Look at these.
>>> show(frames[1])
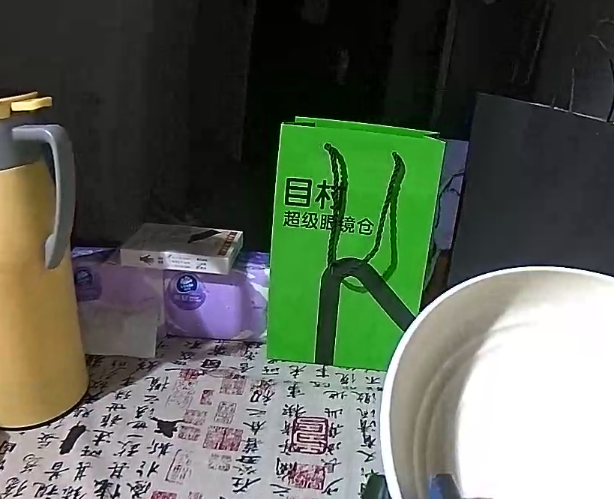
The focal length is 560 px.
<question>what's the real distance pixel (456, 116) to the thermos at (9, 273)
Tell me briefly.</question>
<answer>Looks like 299.7 cm.</answer>
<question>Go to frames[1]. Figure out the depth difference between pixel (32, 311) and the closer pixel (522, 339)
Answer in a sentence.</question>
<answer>The gap is 27.1 cm.</answer>
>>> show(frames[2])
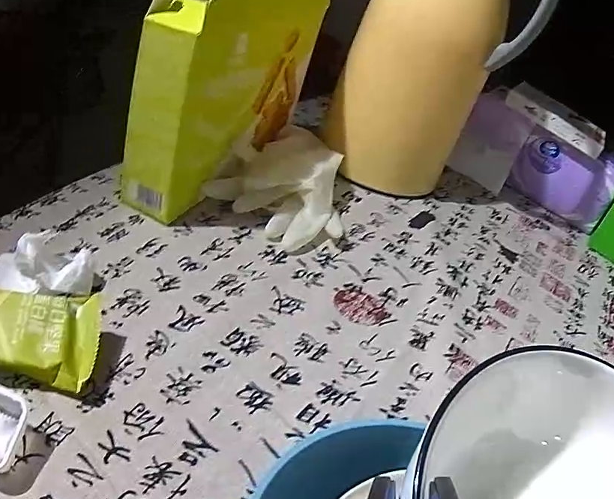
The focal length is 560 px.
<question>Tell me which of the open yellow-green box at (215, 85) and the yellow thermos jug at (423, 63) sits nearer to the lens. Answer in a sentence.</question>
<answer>That's the open yellow-green box.</answer>
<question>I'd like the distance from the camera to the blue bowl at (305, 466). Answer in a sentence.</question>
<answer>The camera is 21.5 cm from the blue bowl at (305, 466).</answer>
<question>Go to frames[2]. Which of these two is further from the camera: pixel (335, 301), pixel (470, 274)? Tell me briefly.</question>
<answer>Pixel (470, 274), I'd say.</answer>
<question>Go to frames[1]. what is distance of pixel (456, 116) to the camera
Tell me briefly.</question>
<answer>312.8 cm, roughly.</answer>
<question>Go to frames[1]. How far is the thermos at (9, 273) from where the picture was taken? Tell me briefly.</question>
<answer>Roughly 46.3 cm from the viewpoint.</answer>
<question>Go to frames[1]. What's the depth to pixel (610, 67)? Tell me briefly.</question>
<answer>201.4 cm, roughly.</answer>
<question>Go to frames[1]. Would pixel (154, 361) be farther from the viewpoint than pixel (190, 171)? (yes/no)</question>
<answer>no</answer>
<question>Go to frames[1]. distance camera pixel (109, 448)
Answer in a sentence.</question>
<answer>I'd estimate 49.3 cm.</answer>
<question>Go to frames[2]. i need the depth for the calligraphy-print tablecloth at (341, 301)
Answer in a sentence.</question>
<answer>It's about 41.8 cm away.</answer>
